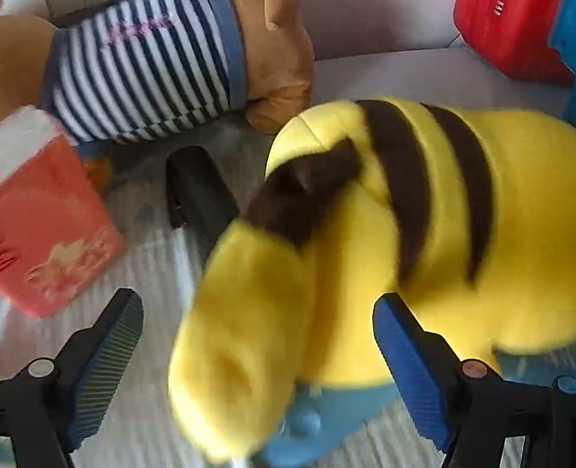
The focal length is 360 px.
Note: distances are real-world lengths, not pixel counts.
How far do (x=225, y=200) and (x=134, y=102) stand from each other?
96 millimetres

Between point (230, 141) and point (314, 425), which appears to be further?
point (230, 141)

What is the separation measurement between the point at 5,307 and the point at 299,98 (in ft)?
0.948

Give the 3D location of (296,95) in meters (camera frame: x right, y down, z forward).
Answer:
(0.009, -0.113, 0.282)

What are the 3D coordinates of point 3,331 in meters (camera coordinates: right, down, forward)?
(-0.202, 0.078, 0.195)

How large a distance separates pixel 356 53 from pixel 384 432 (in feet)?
1.422

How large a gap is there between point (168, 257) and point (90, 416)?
0.175 m

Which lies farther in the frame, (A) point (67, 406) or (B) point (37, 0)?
(B) point (37, 0)

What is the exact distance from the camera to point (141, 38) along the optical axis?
0.206 meters

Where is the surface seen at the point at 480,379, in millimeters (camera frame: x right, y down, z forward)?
(47, 36, 74)

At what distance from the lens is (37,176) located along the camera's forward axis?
0.144 m

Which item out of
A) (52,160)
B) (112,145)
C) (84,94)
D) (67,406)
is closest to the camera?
(67,406)

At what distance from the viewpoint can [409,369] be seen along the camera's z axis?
90mm

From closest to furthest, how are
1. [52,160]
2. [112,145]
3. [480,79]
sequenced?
[52,160] → [112,145] → [480,79]

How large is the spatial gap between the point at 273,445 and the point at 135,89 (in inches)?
9.48

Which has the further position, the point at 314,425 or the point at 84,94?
the point at 84,94

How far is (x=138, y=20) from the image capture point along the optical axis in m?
0.208

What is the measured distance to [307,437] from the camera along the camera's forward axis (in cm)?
17.6

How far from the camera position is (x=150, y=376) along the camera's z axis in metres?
0.195

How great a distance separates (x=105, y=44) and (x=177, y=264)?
0.164 m

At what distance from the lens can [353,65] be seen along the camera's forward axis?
1.232 feet

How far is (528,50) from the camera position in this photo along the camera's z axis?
32.4cm

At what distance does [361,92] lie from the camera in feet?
1.139
